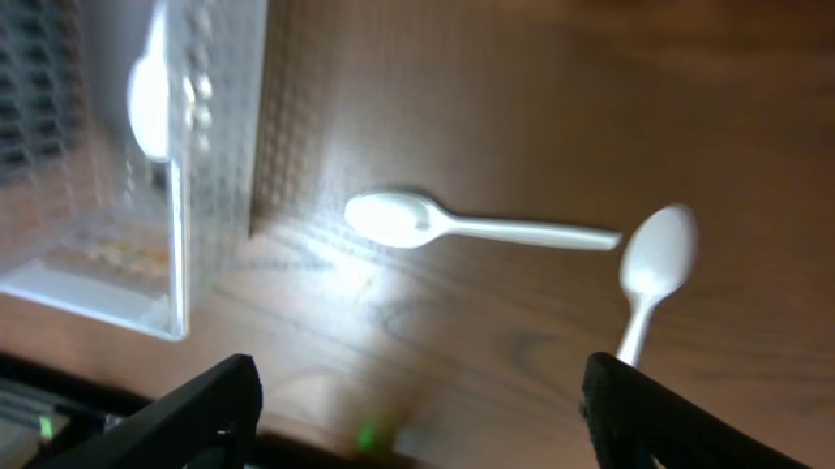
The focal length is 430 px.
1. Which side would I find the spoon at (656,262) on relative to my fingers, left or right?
right
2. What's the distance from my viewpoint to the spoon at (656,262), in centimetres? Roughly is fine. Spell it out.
twenty-six centimetres
